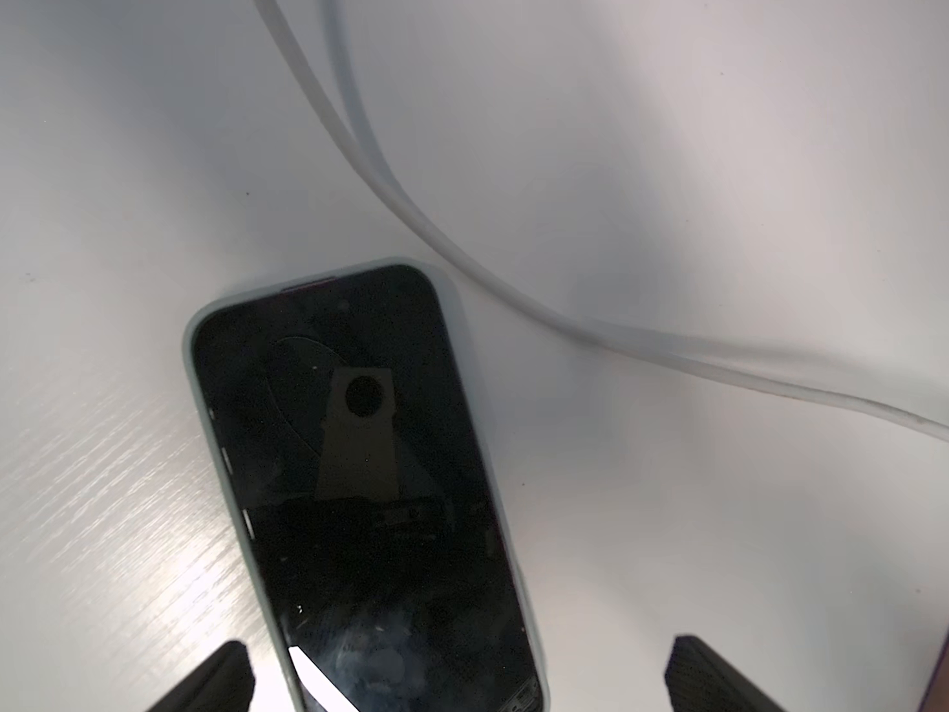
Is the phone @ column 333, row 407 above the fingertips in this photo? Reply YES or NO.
YES
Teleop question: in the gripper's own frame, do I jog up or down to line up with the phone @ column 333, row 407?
up
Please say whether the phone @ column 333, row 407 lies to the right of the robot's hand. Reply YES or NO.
NO
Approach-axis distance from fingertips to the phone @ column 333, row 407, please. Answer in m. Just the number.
0.047
